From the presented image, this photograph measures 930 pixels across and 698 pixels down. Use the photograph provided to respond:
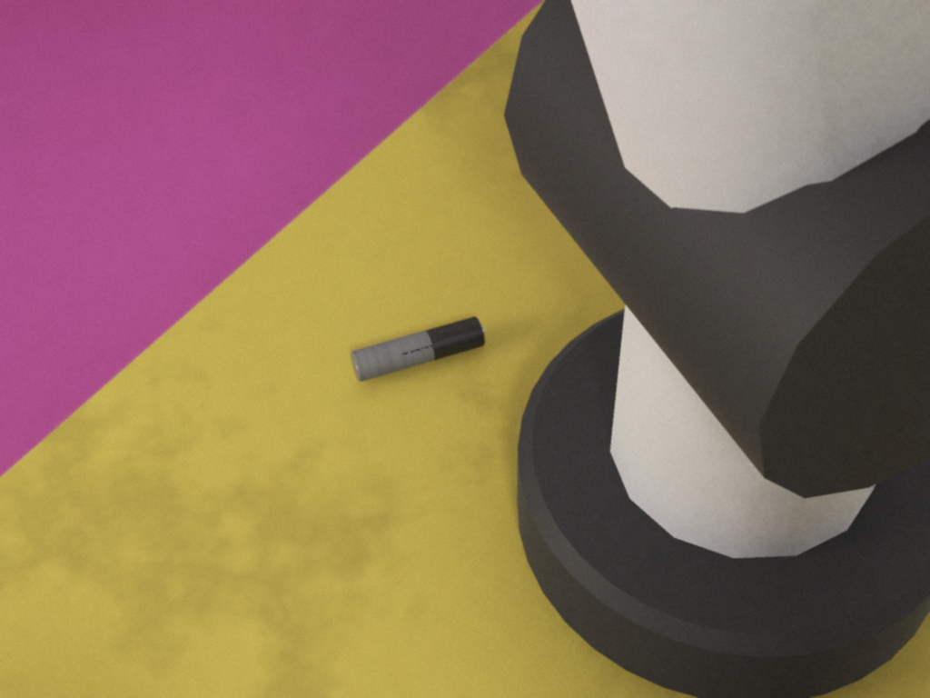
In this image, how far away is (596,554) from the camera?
352 mm

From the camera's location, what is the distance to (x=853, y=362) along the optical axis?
0.254 metres

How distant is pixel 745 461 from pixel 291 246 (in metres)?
0.216

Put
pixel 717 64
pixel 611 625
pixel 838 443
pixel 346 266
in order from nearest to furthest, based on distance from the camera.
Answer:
pixel 717 64 → pixel 838 443 → pixel 611 625 → pixel 346 266

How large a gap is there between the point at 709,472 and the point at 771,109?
0.126 m

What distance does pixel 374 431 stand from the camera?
16.72 inches

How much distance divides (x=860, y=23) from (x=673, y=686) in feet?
0.676

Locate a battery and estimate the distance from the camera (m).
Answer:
(418, 348), 0.434 m

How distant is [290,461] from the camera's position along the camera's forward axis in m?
0.418

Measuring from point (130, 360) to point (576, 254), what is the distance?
1060 millimetres

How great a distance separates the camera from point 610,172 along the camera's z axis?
280 mm

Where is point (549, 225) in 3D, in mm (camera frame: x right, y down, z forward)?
(31, -45, 484)

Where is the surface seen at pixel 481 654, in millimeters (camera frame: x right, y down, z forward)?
(5, 86, 373)

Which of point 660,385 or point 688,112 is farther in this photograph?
point 660,385

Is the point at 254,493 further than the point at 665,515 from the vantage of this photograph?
Yes

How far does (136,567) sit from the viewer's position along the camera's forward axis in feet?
1.292

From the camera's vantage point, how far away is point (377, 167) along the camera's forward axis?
0.506 metres

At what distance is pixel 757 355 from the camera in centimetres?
25.0
